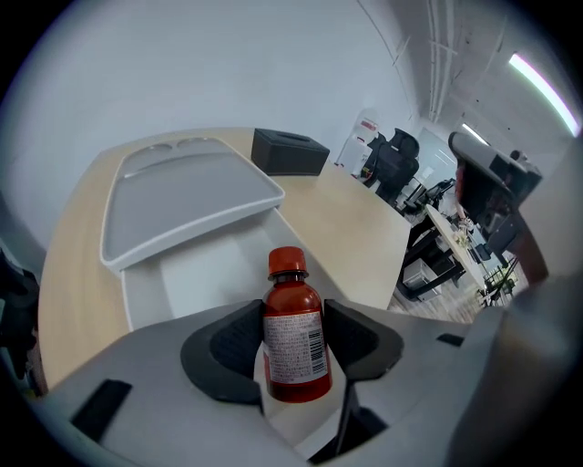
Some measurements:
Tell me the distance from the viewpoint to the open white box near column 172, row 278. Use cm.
~11.4 cm
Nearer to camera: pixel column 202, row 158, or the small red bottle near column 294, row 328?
the small red bottle near column 294, row 328
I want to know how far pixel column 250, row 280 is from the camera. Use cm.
~15.0 cm
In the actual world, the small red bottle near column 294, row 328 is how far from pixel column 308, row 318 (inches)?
~0.4 in
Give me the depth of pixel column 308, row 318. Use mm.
~73 mm
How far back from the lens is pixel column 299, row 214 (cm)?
~27.0 cm
